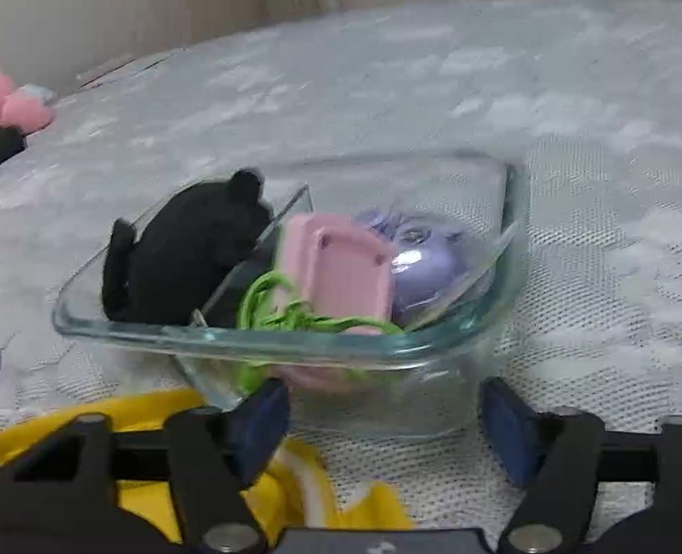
Can you tell how far pixel (220,491) is from the camera (centimeters)? Just the number.
Answer:
7.0
Can you tell how far pixel (646,215) is from the camera (centimeters)? Just the number.
Answer:
24.8
Can you tell how far pixel (646,108) is from the camera (centimeters)? Just the number.
Answer:
36.8
Can you tell how far pixel (322,306) is from the camera (centimeters)? Just the number.
Answer:
17.0
